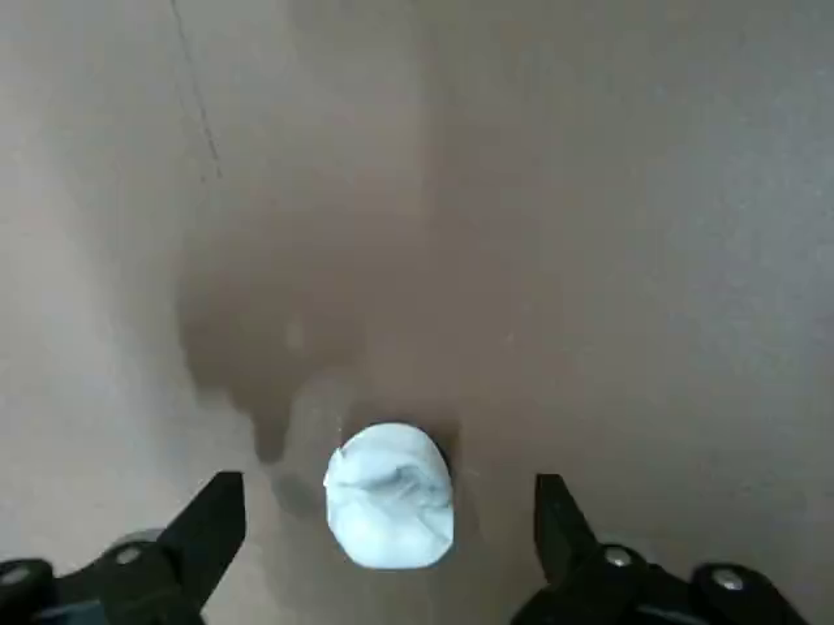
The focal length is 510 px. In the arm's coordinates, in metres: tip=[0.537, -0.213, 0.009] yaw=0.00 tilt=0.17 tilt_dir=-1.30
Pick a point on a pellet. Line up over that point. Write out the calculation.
Pellet: pixel (387, 514)
Going straight down, the gripper lands at: (392, 483)
Error right in the picture ~ -0.002 m
Error up in the picture ~ -0.004 m
Picture right, in the arm's axes = (cos(yaw), sin(yaw)) = (cos(0.00), sin(0.00)) = (1.000, 0.000)
Picture up, in the arm's axes = (-sin(yaw), cos(yaw)) = (0.000, 1.000)
Move = error right * picture right + error up * picture up = -0.002 * (1.000, 0.000) + (-0.004) * (0.000, 1.000) = (-0.002, -0.004) m
Target = tip + move = (0.537, -0.213) + (-0.002, -0.004) = (0.535, -0.217) m
Length of the move = sqrt((-0.002)**2 + (-0.004)**2) = 0.004 m
Lined up already (within 0.02 m)? 0.004 < 0.02, so yes
